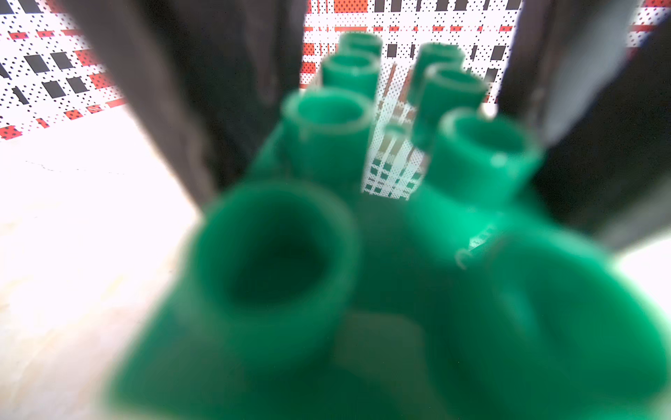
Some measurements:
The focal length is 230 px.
Operator: what depth is the spot at pixel (439,29) at
In inches, please. Just the number.
Robot: 17.0
Operator: How far does the spot at pixel (353,28) sit from the spot at pixel (118,204), in inches? Just the number.
Robot: 18.8
Operator: Compute the norm of the vector from the spot at pixel (116,339) to the spot at pixel (378,396). In inches, please. Just the number.
Robot: 6.0
